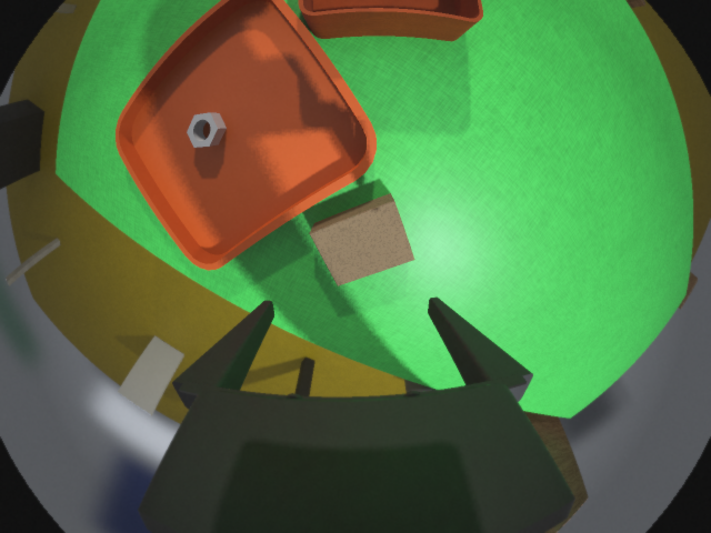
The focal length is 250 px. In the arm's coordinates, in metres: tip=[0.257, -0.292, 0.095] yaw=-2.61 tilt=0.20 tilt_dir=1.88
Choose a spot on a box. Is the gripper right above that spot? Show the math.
Box: at (362, 240)
Where the gripper would land: (354, 248)
Error right in the image: about 0.008 m
Error up in the image: about 0.008 m
Image right, in the arm's axes = (cos(yaw), sin(yaw)) = (cos(-2.61), sin(-2.61)) = (-0.862, -0.507)
Image up, in the arm's axes = (-sin(yaw), cos(yaw)) = (0.507, -0.862)
Move = error right * image right + error up * image up = 0.008 * (-0.862, -0.507) + 0.008 * (0.507, -0.862) = (-0.003, -0.011) m
New position = tip + move = (0.257, -0.292) + (-0.003, -0.011) = (0.254, -0.303) m
Distance to move = sqrt((-0.003)^2 + (-0.011)^2) = 0.011 m
Lined up (within 0.02 m)? 0.011 < 0.02, so yes
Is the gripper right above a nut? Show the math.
Nut: at (199, 126)
Where the gripper would land: (354, 248)
Error right in the image: about -0.147 m
Error up in the image: about 0.126 m
Image right, in the arm's axes = (cos(yaw), sin(yaw)) = (cos(-2.61), sin(-2.61)) = (-0.862, -0.507)
Image up, in the arm's axes = (-sin(yaw), cos(yaw)) = (0.507, -0.862)
Move = error right * image right + error up * image up = -0.147 * (-0.862, -0.507) + 0.126 * (0.507, -0.862) = (0.191, -0.034) m
New position = tip + move = (0.257, -0.292) + (0.191, -0.034) = (0.448, -0.326) m
Distance to move = sqrt(0.191^2 + (-0.034)^2) = 0.194 m
Lined up (within 0.02 m)? 0.194 >= 0.02, so no
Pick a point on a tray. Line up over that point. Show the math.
Tray: at (261, 137)
Where the gripper would land: (354, 248)
Error right in the image: about -0.084 m
Error up in the image: about 0.103 m
Image right, in the arm's axes = (cos(yaw), sin(yaw)) = (cos(-2.61), sin(-2.61)) = (-0.862, -0.507)
Image up, in the arm's axes = (-sin(yaw), cos(yaw)) = (0.507, -0.862)
Move = error right * image right + error up * image up = -0.084 * (-0.862, -0.507) + 0.103 * (0.507, -0.862) = (0.125, -0.046) m
New position = tip + move = (0.257, -0.292) + (0.125, -0.046) = (0.382, -0.338) m
Distance to move = sqrt(0.125^2 + (-0.046)^2) = 0.133 m
Already lined up (within 0.02 m)? 0.133 >= 0.02, so no
